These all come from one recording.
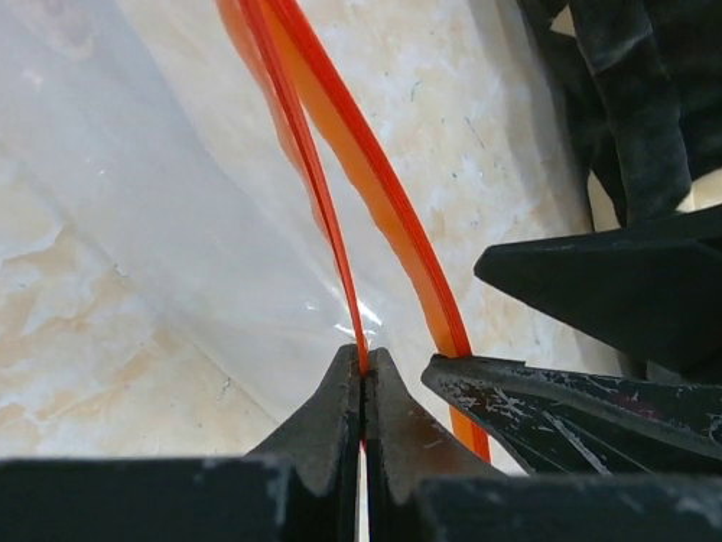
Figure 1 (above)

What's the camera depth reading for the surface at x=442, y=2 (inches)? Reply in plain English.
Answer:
I'd say 14.7 inches.
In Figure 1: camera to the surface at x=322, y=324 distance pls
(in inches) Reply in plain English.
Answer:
Depth: 11.5 inches.
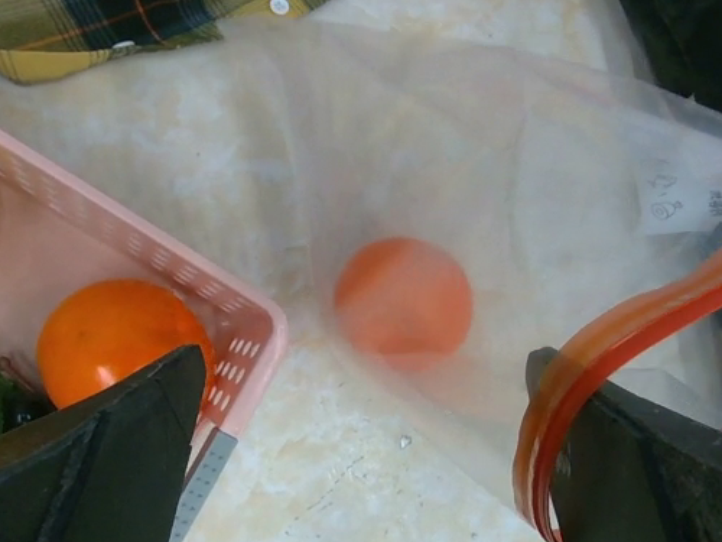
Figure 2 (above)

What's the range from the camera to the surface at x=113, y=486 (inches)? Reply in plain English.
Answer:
The depth is 3.8 inches.
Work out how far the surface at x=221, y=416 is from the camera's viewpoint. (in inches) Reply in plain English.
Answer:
Estimated at 10.5 inches.
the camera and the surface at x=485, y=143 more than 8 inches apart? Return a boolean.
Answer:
true
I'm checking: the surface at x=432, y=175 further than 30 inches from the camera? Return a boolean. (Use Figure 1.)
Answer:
false
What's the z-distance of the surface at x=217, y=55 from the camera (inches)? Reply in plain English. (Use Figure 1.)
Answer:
The depth is 10.7 inches.
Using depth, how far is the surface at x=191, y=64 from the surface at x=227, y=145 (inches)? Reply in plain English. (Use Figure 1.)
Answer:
My estimate is 1.6 inches.
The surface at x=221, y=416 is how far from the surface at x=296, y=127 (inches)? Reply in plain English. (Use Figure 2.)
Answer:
roughly 7.8 inches
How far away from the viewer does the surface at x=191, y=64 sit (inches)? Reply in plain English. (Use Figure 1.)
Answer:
10.4 inches from the camera.
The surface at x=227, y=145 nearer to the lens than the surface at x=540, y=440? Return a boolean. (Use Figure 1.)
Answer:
false
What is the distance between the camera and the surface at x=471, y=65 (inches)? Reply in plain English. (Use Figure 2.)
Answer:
The surface at x=471, y=65 sits about 17.1 inches away.
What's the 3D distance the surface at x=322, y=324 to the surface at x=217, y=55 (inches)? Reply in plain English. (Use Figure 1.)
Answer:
It comes to 5.5 inches.
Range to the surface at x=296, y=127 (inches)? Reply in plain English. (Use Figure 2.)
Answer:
About 14.8 inches from the camera.
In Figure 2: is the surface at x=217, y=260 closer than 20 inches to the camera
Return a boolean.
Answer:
true
